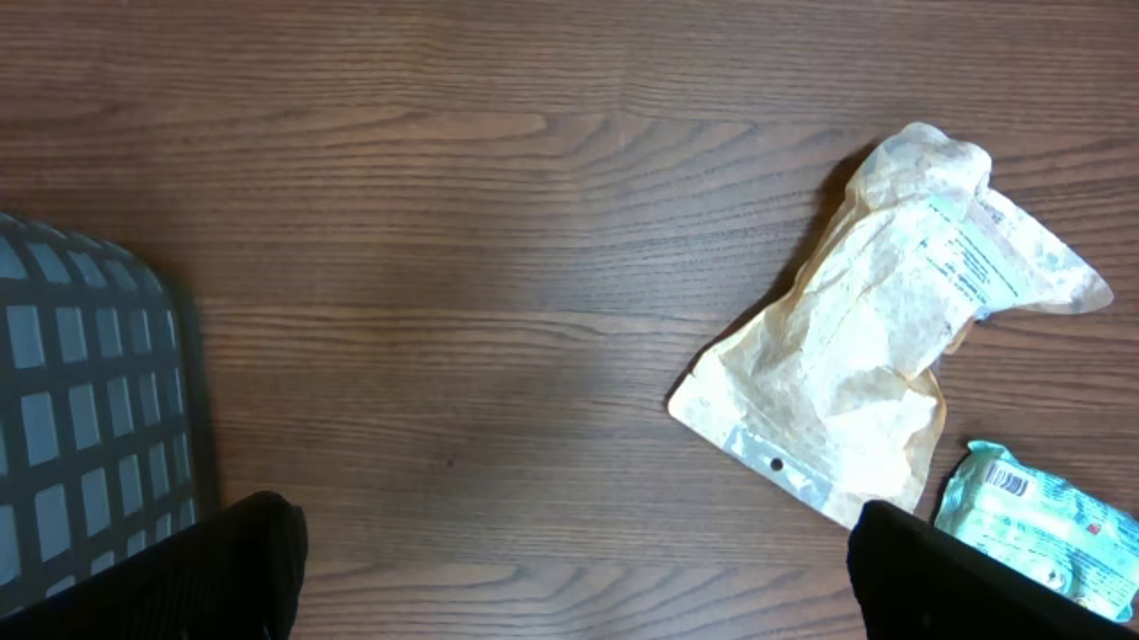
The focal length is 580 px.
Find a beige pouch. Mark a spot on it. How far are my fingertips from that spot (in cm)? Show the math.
Where the fingertips would meet: pixel (565, 525), depth ≈ 9.5 cm
Beige pouch: pixel (808, 393), depth ≈ 33.1 cm
Ahead = object depth − fingertip depth = 33.1 − 9.5 = 23.6 cm
Right of the fingertips ≈ 13.7 cm
Down from the fingertips ≈ 0.8 cm
Straight-line distance = √(ahead² + right² + down²) = √(23.6² + 13.7² + 0.8²) = 27.3 cm
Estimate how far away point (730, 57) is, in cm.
36.1
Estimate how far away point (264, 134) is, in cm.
35.5
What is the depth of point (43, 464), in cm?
21.4
